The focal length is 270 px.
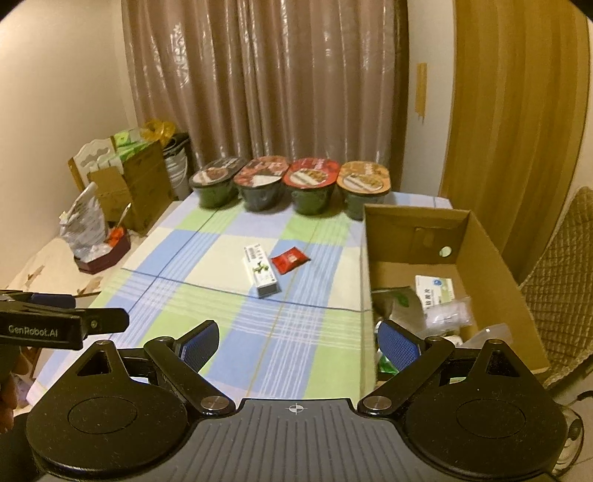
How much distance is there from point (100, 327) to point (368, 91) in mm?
1485

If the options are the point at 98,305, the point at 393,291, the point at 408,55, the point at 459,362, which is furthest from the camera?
the point at 408,55

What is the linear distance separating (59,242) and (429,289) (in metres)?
1.729

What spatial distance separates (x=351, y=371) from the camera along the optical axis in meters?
0.363

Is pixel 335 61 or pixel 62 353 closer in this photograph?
pixel 62 353

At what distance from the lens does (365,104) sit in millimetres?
1261

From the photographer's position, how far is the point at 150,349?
80 millimetres

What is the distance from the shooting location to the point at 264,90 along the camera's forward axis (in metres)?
1.282

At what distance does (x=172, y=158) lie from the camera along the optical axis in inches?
52.87

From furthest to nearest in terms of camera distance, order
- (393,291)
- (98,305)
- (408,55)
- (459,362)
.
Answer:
(408,55) → (98,305) → (393,291) → (459,362)

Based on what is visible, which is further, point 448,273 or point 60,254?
point 60,254

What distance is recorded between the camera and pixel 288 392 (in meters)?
0.345

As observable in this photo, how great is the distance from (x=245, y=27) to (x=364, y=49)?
62.8 centimetres

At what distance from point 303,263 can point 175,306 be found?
0.847 feet

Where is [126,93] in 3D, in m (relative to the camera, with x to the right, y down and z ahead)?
(-1.116, -1.108, 1.390)

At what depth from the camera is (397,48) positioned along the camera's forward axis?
1030mm

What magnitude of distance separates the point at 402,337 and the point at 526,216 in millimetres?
920

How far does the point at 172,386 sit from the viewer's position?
64mm

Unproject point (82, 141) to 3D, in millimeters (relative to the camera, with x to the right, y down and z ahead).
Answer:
(-1264, -705, 1211)

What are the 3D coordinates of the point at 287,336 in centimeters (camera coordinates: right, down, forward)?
(-0.8, 12.0, 41.9)

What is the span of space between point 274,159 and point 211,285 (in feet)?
1.391

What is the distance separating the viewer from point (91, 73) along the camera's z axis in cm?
109.1

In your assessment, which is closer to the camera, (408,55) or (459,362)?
(459,362)
